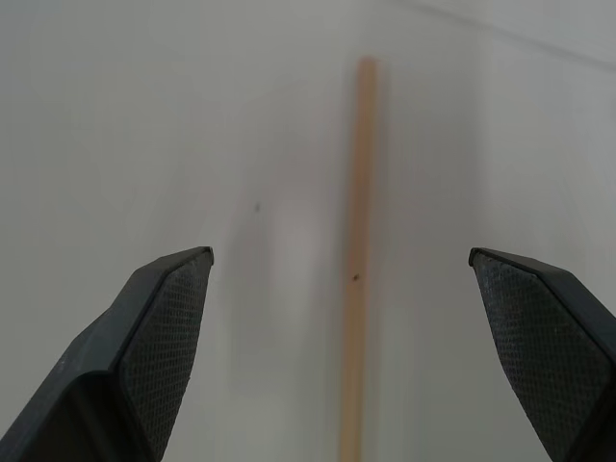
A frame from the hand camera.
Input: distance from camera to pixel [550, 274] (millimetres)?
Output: Close to 74 millimetres.
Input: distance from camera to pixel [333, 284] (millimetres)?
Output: Close to 137 millimetres.
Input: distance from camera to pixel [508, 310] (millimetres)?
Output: Close to 85 millimetres.
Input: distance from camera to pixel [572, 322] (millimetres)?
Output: Close to 64 millimetres.
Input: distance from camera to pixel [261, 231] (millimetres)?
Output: Close to 139 millimetres.
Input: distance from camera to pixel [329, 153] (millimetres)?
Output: Close to 145 millimetres.
